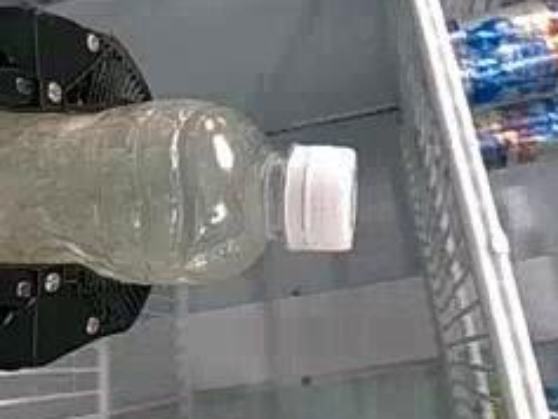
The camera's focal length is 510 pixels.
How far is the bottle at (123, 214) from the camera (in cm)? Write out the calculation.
Real size ≈ 4.8 cm
Endpoints: (123, 107), (123, 278)
Size in pixels = 278 − 107 = 171 px
Depth = focal length × real size / size in pixels = 510 × 4.8 / 171 = 14.3 cm
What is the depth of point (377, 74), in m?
0.516
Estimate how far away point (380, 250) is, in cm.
58.1
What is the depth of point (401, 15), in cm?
40.9
